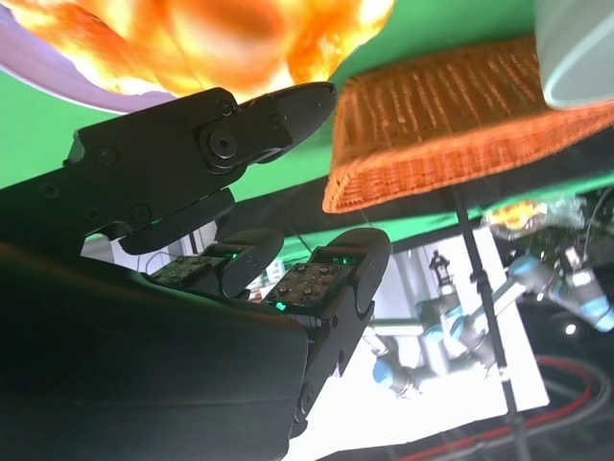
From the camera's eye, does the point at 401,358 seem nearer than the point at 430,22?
No

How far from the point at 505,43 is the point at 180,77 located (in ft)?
0.92

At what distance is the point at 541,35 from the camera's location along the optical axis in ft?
0.57

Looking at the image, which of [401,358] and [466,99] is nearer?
[466,99]

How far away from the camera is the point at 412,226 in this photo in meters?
0.97

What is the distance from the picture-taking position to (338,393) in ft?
5.98

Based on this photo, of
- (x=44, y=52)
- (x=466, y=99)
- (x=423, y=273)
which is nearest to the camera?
(x=44, y=52)

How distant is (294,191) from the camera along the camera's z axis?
914 millimetres

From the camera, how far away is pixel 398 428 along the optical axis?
5.897 feet

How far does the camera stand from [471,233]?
88.2 cm

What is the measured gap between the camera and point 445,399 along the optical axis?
68.39 inches

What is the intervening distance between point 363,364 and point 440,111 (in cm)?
171.9

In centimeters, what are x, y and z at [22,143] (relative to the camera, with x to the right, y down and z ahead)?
(-20.9, -6.2, 26.5)

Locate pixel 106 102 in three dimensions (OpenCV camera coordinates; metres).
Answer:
(-0.121, -0.075, 0.217)

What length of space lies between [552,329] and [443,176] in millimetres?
5044

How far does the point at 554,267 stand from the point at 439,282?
0.40 metres

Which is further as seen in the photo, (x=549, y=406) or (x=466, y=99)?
(x=549, y=406)

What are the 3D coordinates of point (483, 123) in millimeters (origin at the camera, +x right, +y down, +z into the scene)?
(126, -79, 275)

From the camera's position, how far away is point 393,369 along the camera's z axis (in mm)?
1597

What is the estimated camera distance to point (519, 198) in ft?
2.99

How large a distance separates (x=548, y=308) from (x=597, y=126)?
5.02m

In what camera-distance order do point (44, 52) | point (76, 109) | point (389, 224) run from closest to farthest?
point (44, 52), point (76, 109), point (389, 224)

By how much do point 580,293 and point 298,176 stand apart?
100.0 centimetres
